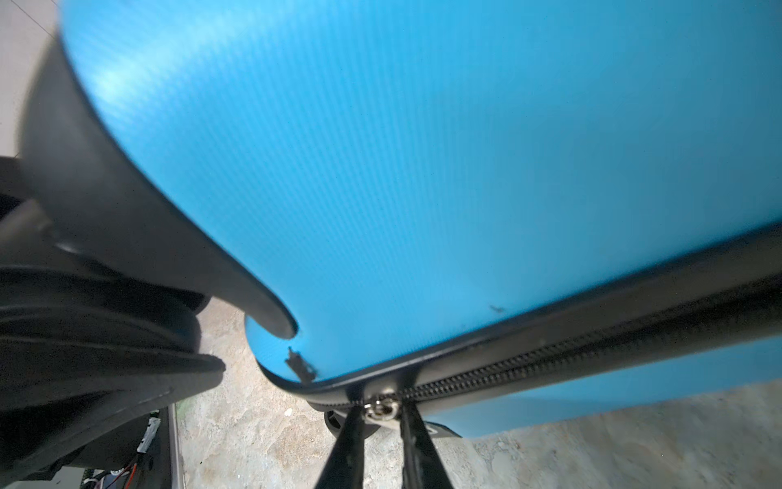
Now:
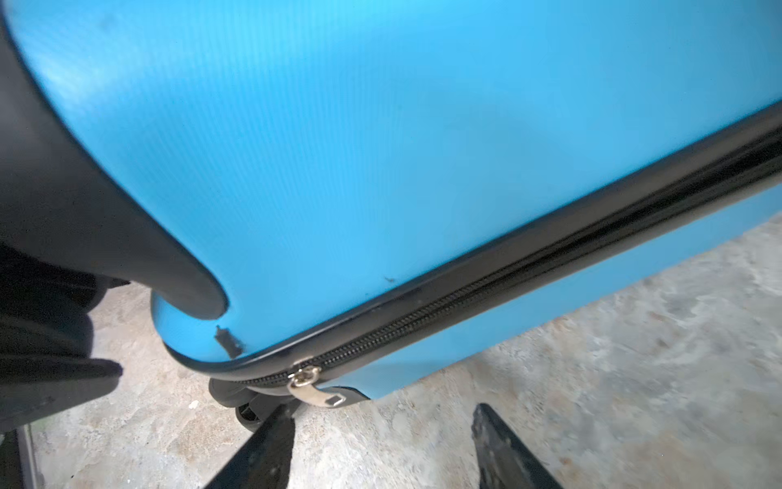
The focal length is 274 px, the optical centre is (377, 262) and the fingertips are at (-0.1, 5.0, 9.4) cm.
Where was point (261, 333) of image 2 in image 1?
[334, 360]
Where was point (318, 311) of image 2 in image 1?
[398, 344]
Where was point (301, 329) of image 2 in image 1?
[377, 361]
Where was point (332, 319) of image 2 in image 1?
[416, 353]
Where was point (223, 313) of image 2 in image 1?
[294, 336]
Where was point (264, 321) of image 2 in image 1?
[337, 349]
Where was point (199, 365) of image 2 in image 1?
[280, 382]
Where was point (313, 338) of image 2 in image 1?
[393, 371]
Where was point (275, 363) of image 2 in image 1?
[350, 392]
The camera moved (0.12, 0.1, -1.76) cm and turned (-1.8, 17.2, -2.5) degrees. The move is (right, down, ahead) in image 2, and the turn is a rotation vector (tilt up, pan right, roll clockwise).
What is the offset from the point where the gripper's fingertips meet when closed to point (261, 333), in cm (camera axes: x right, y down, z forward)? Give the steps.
Match in image 1: (334, 360)
Lens distortion: small
With the camera's turn undone = (334, 360) rotated by (1.8, -17.2, 2.5) degrees = (239, 356)
Parallax in y = 356 − 333 = 23 px
Pixels from centre = 356 − 262 = 94 px
Depth = (focal length × move down − pixels from centre × move ahead) / parallax = (274 × 0.1 − 94 × (-1.76)) / 23 = (27.4 − (-165.44)) / 23 = 192.84 / 23 = 8.4 cm
Right of the camera ≈ -3.5 cm
Down from the camera ≈ 2.0 cm
From the fingertips = (right, down, depth) − fingertips = (-3.5, 2.0, 8.4) − (-0.1, 5.0, 9.4) = (-3.4, -3.0, -1.0) cm
Would closing now pinch that exact spot? no
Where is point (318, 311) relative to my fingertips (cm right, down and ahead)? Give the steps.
Match in image 1: (398, 344)
Lens distortion: small, but non-square pixels can throw off triangulation
Estimated depth ≈ 9.0 cm
Right of the camera = (x − centre x) × depth / focal length = (318 − 377) × 9.0 / 274 = -1.9 cm
Down from the camera = (y − centre y) × depth / focal length = (311 − 262) × 9.0 / 274 = 1.6 cm
From the fingertips = (right, down, depth) − fingertips = (-1.9, 1.6, 9.0) − (-0.1, 5.0, 9.4) = (-1.8, -3.4, -0.4) cm
Would closing now pinch that exact spot? no
